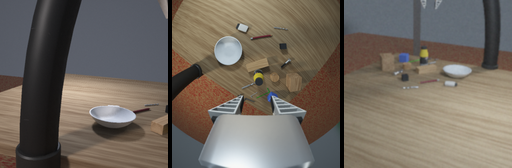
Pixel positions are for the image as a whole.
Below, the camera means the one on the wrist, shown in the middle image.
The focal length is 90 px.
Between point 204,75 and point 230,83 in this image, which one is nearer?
point 230,83

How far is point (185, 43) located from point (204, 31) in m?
0.15

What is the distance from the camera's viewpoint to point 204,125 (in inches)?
81.38

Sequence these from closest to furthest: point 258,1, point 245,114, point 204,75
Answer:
point 258,1, point 204,75, point 245,114

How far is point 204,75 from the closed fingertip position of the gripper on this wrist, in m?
1.57

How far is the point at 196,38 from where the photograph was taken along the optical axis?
0.34 metres

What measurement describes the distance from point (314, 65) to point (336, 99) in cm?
241.7

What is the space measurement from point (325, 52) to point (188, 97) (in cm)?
243.4

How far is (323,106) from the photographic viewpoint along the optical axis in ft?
5.76

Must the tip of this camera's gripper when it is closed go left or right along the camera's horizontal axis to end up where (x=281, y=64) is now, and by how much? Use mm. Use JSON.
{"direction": "right", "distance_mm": 129}

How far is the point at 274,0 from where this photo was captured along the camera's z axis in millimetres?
267

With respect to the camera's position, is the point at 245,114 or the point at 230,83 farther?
the point at 245,114

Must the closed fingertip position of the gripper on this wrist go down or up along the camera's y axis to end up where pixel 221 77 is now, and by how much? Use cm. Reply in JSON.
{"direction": "up", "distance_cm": 6.1}

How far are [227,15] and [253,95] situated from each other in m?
0.46

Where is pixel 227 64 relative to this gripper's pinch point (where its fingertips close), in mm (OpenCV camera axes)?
(-133, -114, 241)

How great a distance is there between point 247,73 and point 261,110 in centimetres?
27.2

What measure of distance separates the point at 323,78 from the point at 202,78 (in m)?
2.39

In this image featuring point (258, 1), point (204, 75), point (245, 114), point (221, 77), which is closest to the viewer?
point (258, 1)

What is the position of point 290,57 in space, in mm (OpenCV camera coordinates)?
(177, -133, 397)

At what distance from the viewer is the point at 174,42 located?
32.9cm

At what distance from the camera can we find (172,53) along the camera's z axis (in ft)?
3.70

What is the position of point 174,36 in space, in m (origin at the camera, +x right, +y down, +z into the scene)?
(-0.528, -0.306, 0.309)

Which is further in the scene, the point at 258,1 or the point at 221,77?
the point at 221,77

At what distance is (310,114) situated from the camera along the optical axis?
6.084 feet

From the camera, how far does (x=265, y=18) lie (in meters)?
0.31

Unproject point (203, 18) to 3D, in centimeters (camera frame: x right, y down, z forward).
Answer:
(-26.9, -34.0, 29.3)

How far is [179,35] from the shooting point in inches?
12.37
